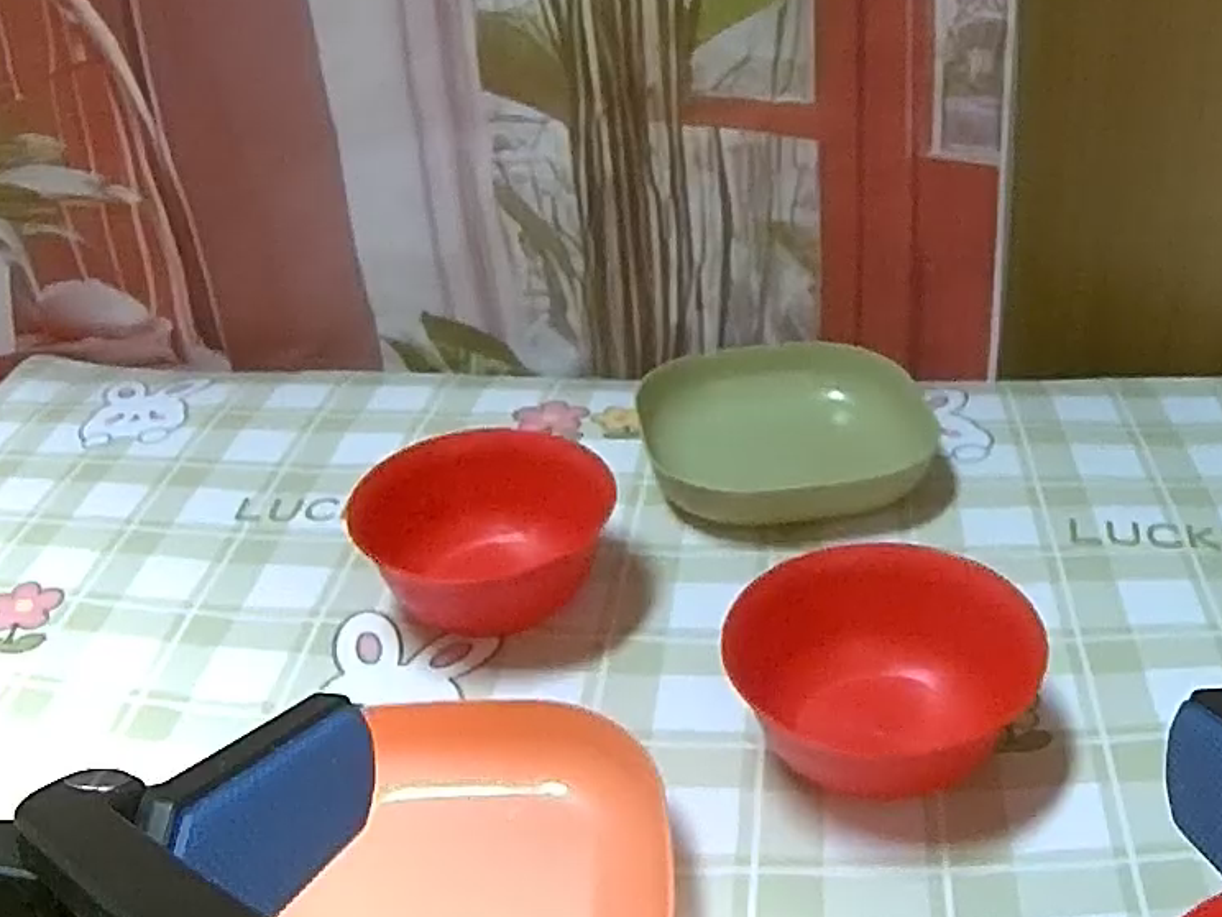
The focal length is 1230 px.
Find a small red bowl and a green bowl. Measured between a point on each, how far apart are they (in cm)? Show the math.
Small red bowl: at (483, 529), depth ≈ 55.7 cm
Green bowl: at (794, 433), depth ≈ 66.9 cm
Difference in the image plane ≈ 15.2 cm
Depth difference = 66.9 - 55.7 = 11.2 cm
Straight-line distance = sqrt(difference in the image plane^2 + depth difference^2) = sqrt(15.2^2 + 11.2^2) = 18.9 cm
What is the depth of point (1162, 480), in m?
0.629
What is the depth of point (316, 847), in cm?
10.9
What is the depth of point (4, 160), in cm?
69.1
